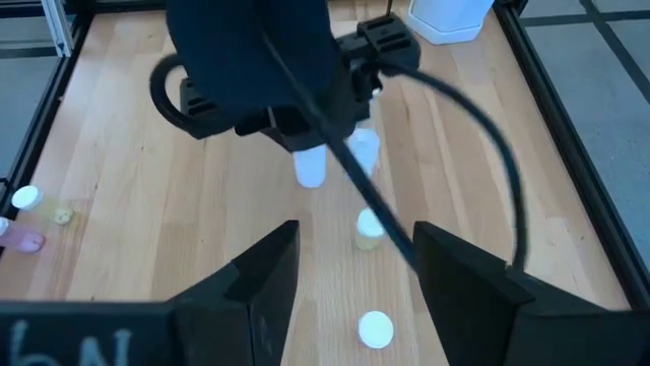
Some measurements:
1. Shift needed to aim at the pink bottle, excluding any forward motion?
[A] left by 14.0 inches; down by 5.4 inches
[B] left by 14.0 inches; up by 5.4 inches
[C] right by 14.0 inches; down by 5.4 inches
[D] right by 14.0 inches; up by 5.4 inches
A
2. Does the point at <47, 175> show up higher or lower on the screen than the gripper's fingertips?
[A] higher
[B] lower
A
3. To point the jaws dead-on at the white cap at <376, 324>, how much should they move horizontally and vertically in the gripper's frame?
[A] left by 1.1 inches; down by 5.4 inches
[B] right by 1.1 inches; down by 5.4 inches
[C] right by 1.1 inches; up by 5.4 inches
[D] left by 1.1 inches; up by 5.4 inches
B
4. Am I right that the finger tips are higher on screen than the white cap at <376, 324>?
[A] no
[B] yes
B
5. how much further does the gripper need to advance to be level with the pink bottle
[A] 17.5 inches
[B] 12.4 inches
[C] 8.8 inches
C
